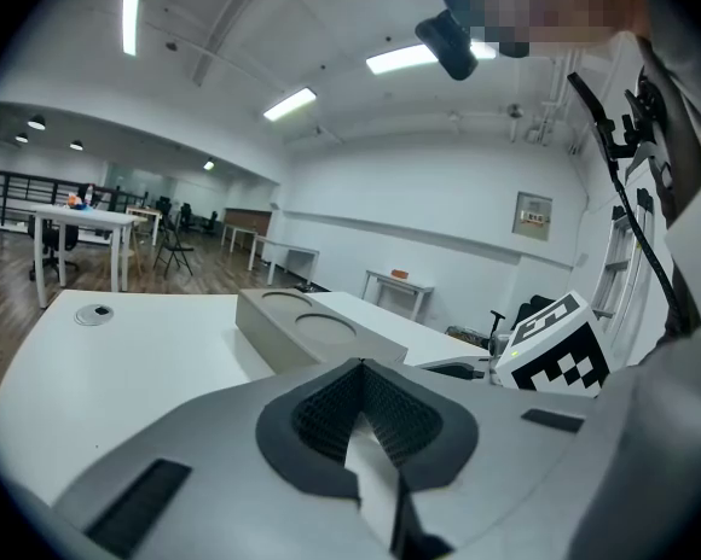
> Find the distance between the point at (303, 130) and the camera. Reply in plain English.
It's about 3.28 m away.
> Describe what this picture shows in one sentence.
A wide-angle view from a gripper shows a white table with a beige block-like object that has round recesses, in a large white-walled room with desks and chairs.
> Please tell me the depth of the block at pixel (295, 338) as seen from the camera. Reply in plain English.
0.18 m or so.
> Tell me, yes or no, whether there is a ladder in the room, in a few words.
Yes, on the right.
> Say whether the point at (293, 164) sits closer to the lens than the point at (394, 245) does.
no
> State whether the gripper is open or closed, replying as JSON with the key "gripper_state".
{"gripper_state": "closed"}
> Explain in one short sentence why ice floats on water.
Ice floats because it is less dense than liquid water.
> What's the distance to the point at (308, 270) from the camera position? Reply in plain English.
Somewhere near 3.75 m.
